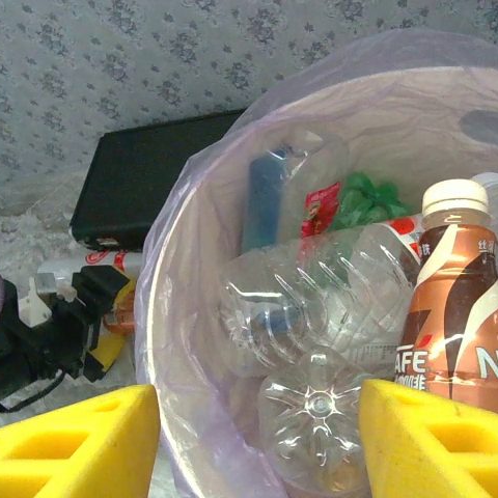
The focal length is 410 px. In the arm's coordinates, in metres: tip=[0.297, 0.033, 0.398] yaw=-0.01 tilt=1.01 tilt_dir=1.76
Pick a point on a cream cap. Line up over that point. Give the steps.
Cream cap: at (450, 194)
Going straight down, the gripper lands at: (332, 443)
Offset right in the image ≈ 0.076 m
Offset up in the image ≈ 0.114 m
Image right, in the arm's axes = (cos(yaw), sin(yaw)) = (cos(-0.01), sin(-0.01)) = (1.000, -0.010)
Image up, in the arm's axes = (-sin(yaw), cos(yaw)) = (0.010, 1.000)
Move = offset right × image right + offset up × image up = 0.076 × (1.000, -0.010) + 0.114 × (0.010, 1.000) = (0.077, 0.113) m
New position = tip + move = (0.297, 0.033) + (0.077, 0.113) = (0.374, 0.146) m
Length of the move = √(0.077² + 0.113²) = 0.137 m
Lined up before moving (within 0.02 m)? 0.137 ≥ 0.02, so no
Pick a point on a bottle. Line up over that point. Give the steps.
Bottle: at (462, 352)
Going straight down, the gripper lands at: (332, 443)
Offset right in the image ≈ 0.060 m
Offset up in the image ≈ 0.032 m
Image right, in the arm's axes = (cos(yaw), sin(yaw)) = (cos(-0.01), sin(-0.01)) = (1.000, -0.010)
Image up, in the arm's axes = (-sin(yaw), cos(yaw)) = (0.010, 1.000)
Move = offset right × image right + offset up × image up = 0.060 × (1.000, -0.010) + 0.032 × (0.010, 1.000) = (0.060, 0.031) m
New position = tip + move = (0.297, 0.033) + (0.060, 0.031) = (0.357, 0.064) m
Length of the move = √(0.060² + 0.031²) = 0.068 m
Lined up before moving (within 0.02 m)? 0.068 ≥ 0.02, so no
